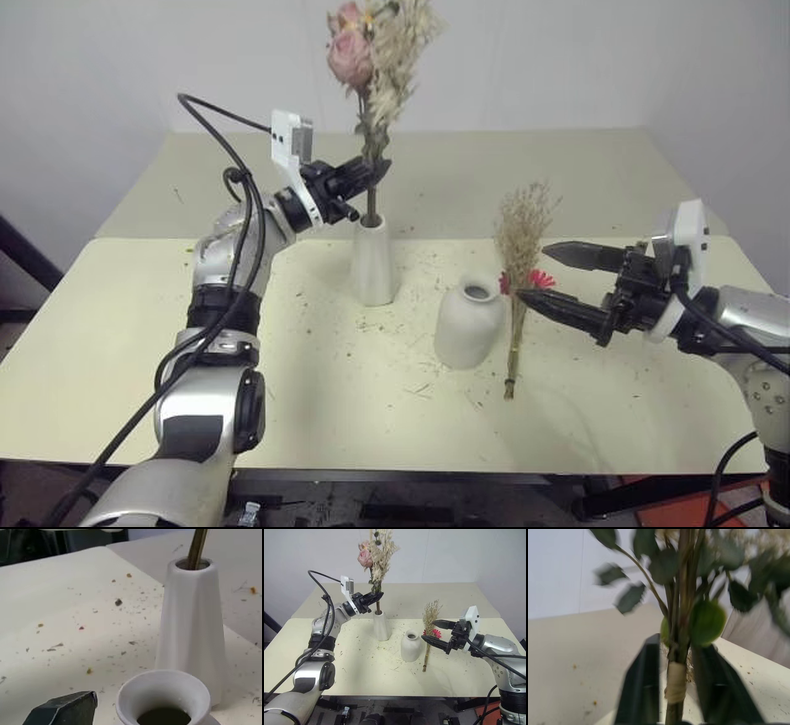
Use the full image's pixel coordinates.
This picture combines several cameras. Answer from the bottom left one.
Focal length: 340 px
**Where along the depth axis is the tall vase seen at (193, 626), counting from the camera, in m? Just the number.**
0.295

**Where along the depth axis is the surface at (38, 620), counting from the camera, in m? Just the number.**
0.540

**Where along the depth axis is the surface at (172, 699), counting from the camera, in m? Just the number.**
0.182

**Where along the depth axis is the surface at (101, 584), counting from the camera, in m? Just the number.**
0.638

**Where along the depth axis is the surface at (87, 652), counting from the camera, in m? Just the number.**
0.453

**Where along the depth axis is the surface at (195, 631), counting from the camera, in m? Just the number.**
0.297

